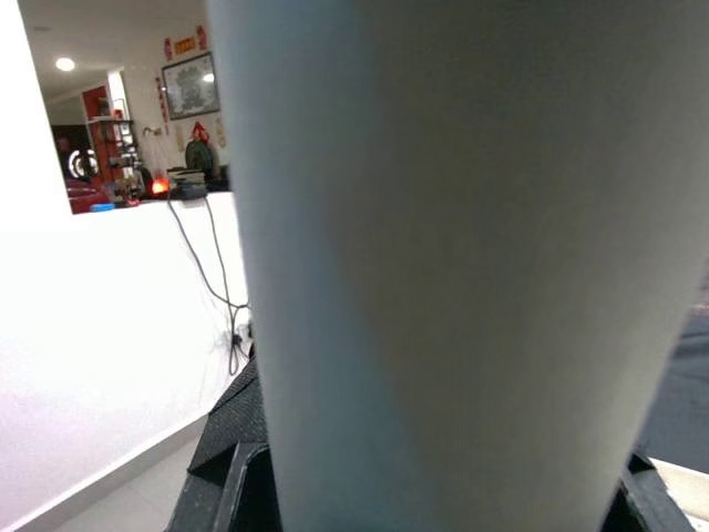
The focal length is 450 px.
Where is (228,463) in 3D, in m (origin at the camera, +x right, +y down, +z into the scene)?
(-0.019, 0.030, 0.066)

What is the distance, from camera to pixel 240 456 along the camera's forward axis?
0.07 metres

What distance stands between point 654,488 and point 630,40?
0.06 meters

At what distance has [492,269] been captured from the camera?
4.6 cm

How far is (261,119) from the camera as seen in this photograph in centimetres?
4.8

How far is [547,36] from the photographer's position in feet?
0.14

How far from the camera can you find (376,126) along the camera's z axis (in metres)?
0.04

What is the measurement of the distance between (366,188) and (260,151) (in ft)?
0.04

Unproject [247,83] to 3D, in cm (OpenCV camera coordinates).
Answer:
(-1.1, -1.9, 4.8)

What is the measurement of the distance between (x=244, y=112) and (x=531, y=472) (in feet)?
0.18

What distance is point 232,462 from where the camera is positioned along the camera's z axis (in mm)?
65

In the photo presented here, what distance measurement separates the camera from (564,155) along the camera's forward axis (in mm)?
43

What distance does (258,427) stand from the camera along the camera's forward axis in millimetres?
69

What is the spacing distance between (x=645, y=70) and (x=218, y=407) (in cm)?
8.4

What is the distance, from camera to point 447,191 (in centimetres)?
4.5

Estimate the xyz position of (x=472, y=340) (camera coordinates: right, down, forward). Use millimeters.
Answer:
(13, 9, 48)

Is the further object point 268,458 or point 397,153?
point 268,458

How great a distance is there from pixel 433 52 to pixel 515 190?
0.01 m

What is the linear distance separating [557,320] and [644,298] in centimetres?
1.1

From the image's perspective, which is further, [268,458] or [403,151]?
[268,458]

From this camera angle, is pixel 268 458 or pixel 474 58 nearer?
pixel 474 58
